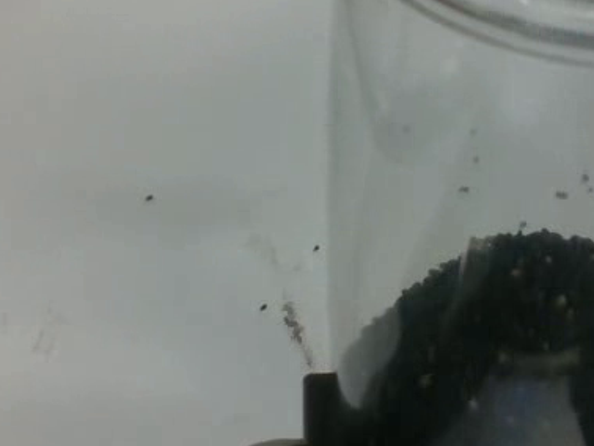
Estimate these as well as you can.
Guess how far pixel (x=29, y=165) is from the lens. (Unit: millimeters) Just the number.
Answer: 421
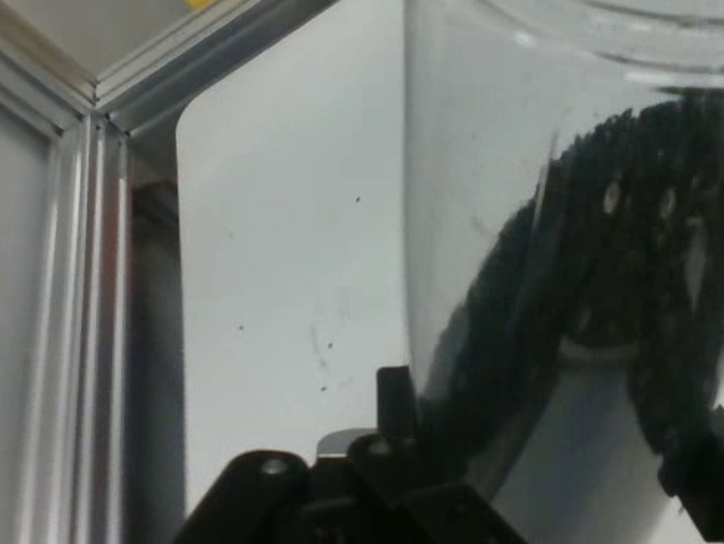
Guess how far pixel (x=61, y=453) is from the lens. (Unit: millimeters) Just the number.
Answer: 682
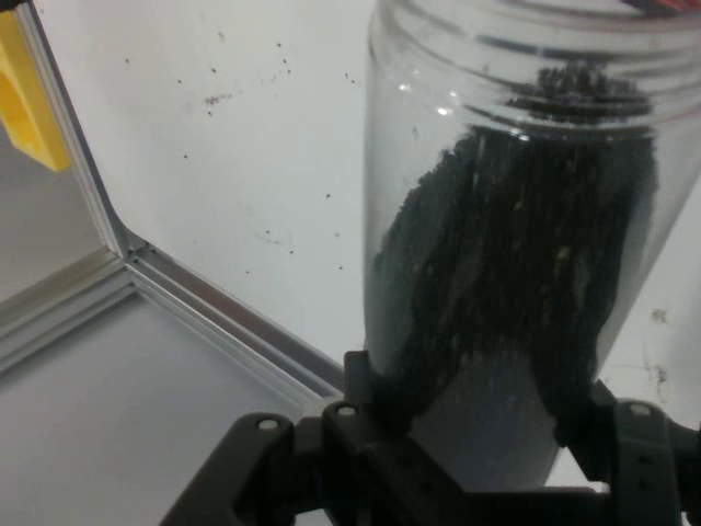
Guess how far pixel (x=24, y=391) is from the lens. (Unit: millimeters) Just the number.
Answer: 856
